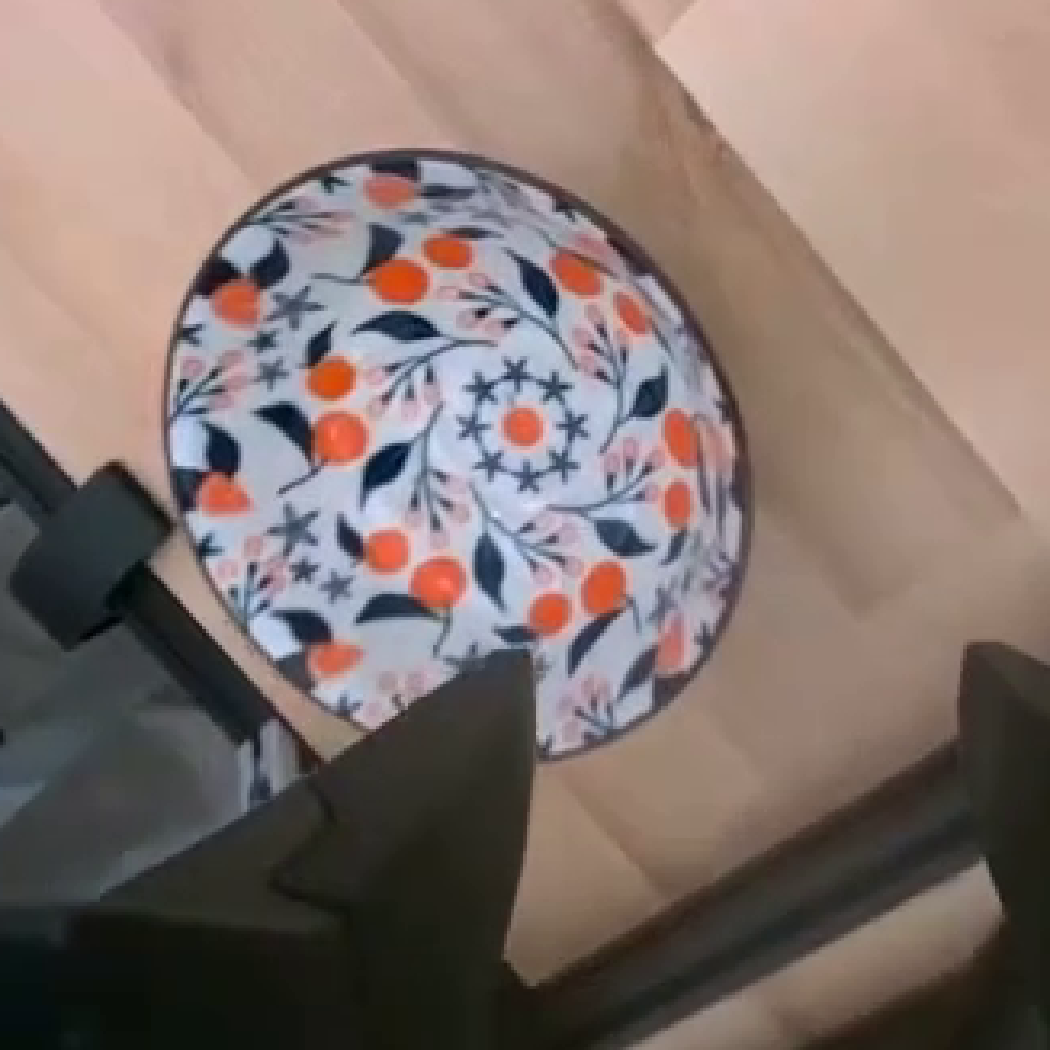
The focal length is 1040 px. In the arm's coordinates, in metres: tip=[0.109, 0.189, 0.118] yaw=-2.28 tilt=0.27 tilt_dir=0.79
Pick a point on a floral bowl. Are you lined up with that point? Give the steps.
Floral bowl: at (463, 447)
Going straight down, the gripper lands at: (864, 401)
Offset right in the picture ≈ -0.090 m
Offset up in the picture ≈ -0.012 m
Picture right, in the arm's axes = (cos(yaw), sin(yaw)) = (cos(-2.28), sin(-2.28)) = (-0.651, -0.759)
Picture up, in the arm's axes = (-sin(yaw), cos(yaw)) = (0.759, -0.651)
Move = offset right × picture right + offset up × picture up = -0.090 × (-0.651, -0.759) + (-0.012) × (0.759, -0.651) = (0.049, 0.076) m
Target = tip + move = (0.109, 0.189) + (0.049, 0.076) = (0.158, 0.265) m
Length of the move = √(0.049² + 0.076²) = 0.090 m
Lined up (within 0.02 m)? 0.090 ≥ 0.02, so no
